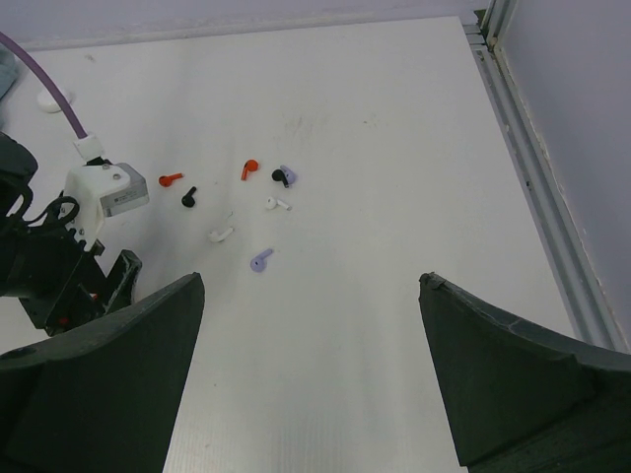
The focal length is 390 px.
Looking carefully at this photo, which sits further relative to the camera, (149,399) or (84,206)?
(84,206)

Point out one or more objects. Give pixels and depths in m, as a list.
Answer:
- earbuds (260, 261): 0.440 m

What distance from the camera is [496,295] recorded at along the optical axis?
405 mm

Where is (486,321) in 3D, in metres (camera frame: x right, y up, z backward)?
(0.042, -0.021, -0.095)

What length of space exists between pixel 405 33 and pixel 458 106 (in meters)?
0.191

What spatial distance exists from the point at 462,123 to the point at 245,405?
45.0 cm

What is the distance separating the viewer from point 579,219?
1.566ft

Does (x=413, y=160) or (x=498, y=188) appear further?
(x=413, y=160)

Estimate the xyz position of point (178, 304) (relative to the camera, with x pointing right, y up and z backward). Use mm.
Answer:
(-44, -21, -122)

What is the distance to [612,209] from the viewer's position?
42.6 cm

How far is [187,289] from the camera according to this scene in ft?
0.430

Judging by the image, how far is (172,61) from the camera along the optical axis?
2.131 ft

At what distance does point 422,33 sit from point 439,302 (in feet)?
2.108

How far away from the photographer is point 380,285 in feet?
1.380

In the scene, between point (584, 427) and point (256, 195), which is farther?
point (256, 195)

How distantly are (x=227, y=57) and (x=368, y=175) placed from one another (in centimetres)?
34.3

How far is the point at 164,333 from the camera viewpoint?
0.111 metres

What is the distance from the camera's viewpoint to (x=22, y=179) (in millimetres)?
250
